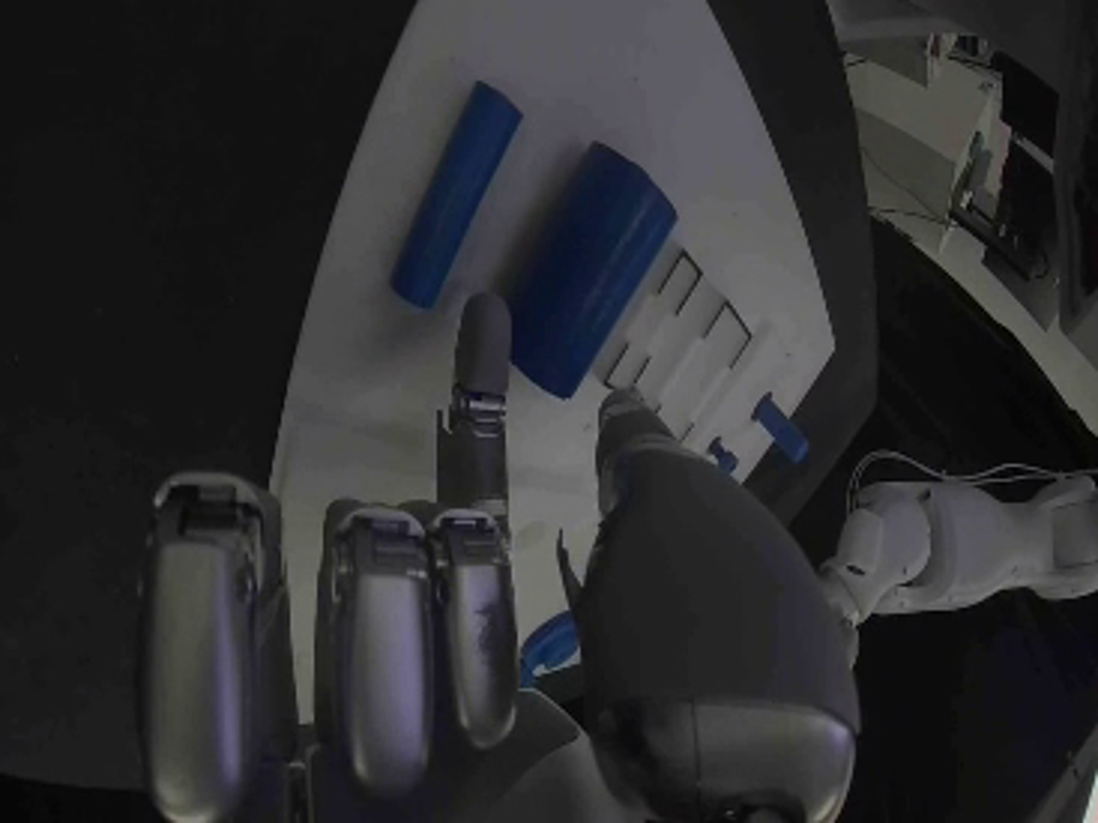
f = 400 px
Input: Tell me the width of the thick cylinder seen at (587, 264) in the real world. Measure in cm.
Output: 3.1
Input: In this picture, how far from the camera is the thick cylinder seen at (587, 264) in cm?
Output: 11.0
